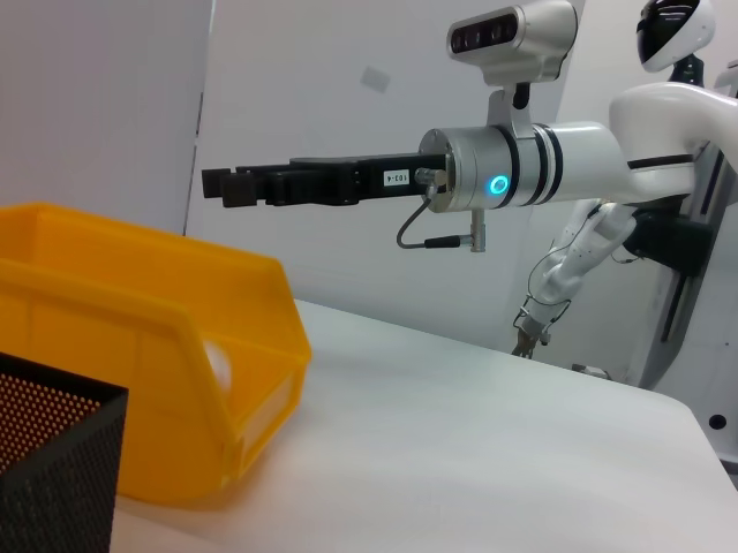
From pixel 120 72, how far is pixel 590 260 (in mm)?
1461

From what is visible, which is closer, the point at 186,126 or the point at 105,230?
the point at 105,230

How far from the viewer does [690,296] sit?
1.95 metres

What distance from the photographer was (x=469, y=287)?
82.7cm

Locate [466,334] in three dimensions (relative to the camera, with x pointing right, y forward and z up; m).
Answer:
(0.125, 0.840, -0.066)

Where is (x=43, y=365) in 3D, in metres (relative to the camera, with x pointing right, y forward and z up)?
(-0.126, 0.280, -0.034)

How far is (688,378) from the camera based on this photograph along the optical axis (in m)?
1.97

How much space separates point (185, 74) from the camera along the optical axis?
0.80 m

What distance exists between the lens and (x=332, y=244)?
33.46 inches

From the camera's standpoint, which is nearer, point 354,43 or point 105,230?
point 105,230

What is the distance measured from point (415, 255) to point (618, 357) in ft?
6.64

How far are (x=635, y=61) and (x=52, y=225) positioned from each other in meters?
2.37

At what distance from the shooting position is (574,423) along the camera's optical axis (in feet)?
2.06

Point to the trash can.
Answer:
(149, 346)

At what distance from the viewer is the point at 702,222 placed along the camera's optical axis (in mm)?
1913

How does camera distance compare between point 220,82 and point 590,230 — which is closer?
point 220,82

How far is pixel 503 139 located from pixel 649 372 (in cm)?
177.1

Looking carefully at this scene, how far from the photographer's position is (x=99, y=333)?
1.197 feet
